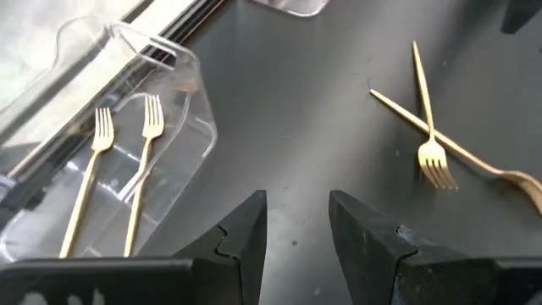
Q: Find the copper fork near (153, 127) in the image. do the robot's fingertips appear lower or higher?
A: lower
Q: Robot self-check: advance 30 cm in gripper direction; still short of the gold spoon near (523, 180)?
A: nope
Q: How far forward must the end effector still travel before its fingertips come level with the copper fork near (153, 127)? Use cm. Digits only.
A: 22.5
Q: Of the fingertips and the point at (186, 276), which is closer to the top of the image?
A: the fingertips
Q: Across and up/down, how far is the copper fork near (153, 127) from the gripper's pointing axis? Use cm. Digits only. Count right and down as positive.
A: (-15.6, 2.6)
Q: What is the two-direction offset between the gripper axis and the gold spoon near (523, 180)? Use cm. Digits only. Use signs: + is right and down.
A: (23.0, 5.7)
